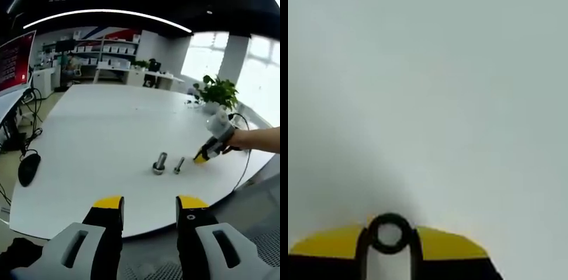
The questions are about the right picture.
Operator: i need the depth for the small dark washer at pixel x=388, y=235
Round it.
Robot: Depth: 0.13 meters.
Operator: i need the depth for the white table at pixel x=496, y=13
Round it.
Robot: Depth: 0.17 meters.
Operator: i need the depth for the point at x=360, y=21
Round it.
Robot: Depth: 0.15 meters.
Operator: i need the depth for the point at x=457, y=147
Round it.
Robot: Depth: 0.15 meters.
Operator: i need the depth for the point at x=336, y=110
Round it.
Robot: Depth: 0.14 meters.
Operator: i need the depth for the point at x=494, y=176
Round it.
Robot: Depth: 0.15 meters.
